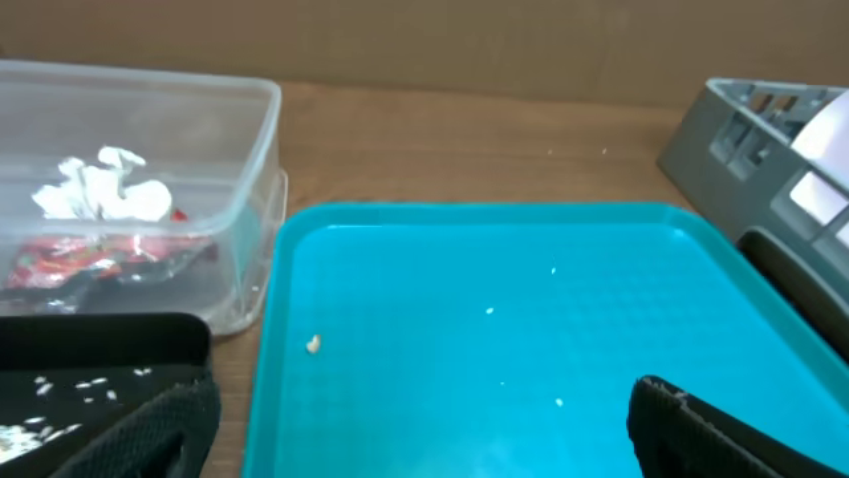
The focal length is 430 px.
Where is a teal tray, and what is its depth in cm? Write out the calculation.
Pixel: (504, 306)
Opposite edges: (261, 340), (821, 340)
Apparent span = 821 - 261 = 560 px
Real span ~ 41.4 cm
Distance = focal length * real span / apparent span = 430 * 41.4 / 560 = 31.8 cm
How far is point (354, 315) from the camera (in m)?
0.313
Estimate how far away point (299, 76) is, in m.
0.588
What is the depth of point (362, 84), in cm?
60.2
